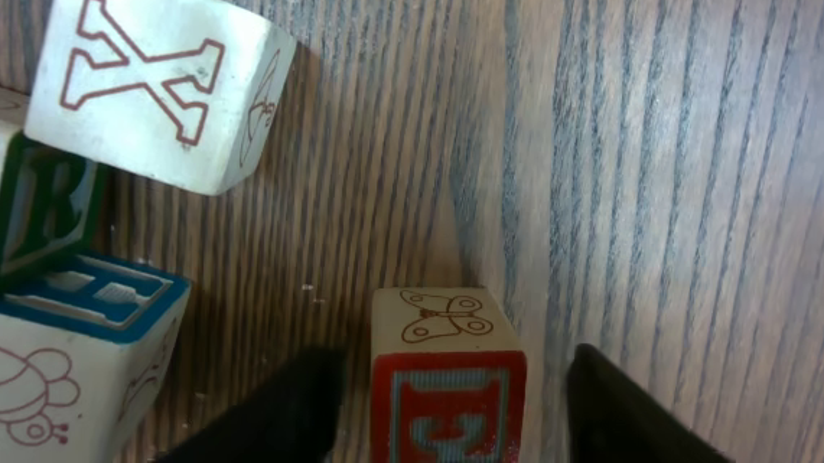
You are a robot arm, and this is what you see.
The end effector reaches the bug-picture cube at pixel <446, 352> with its fingertips after moving 0.3 centimeters right, 1.0 centimeters up and 0.5 centimeters back.
